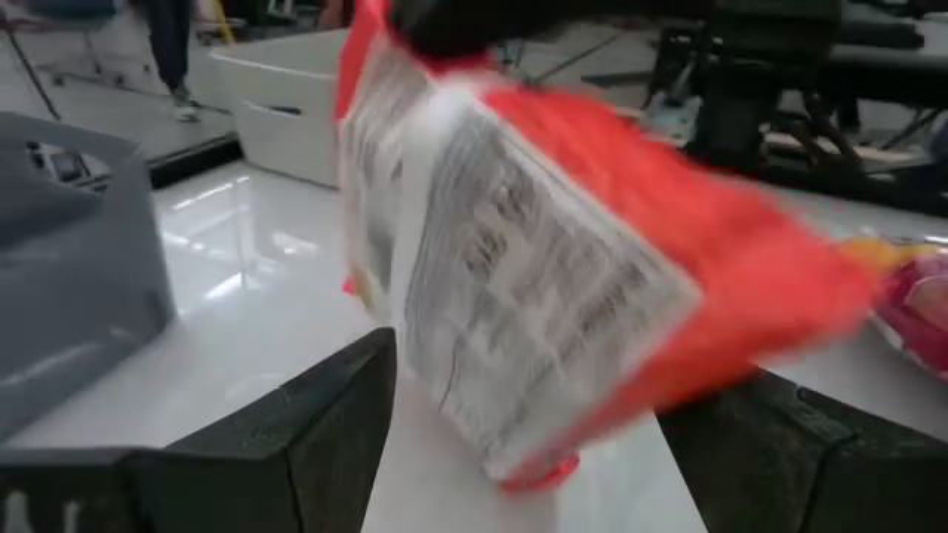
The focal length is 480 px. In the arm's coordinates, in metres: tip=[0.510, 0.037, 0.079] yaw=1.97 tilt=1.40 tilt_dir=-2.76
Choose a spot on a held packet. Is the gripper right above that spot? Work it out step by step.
Held packet: at (548, 267)
Going straight down, the gripper lands at: (522, 354)
Gap right in the image ≈ 0.001 m
Gap up in the image ≈ -0.013 m, ignoring height (the point only appears above the landing spot because of the viewpoint)
Image right, in the arm's axes = (cos(yaw), sin(yaw)) = (cos(1.97), sin(1.97)) = (-0.389, 0.921)
Image up, in the arm's axes = (-sin(yaw), cos(yaw)) = (-0.921, -0.389)
Move = gap right · image right + gap up · image up = 0.001 · (-0.389, 0.921) + (-0.013) · (-0.921, -0.389) = (0.012, 0.006) m
Goal = tip + move = (0.510, 0.037) + (0.012, 0.006) = (0.522, 0.043) m
Distance to move = √(0.012² + 0.006²) = 0.013 m
Lined up (within 0.02 m)? 0.013 < 0.02, so yes
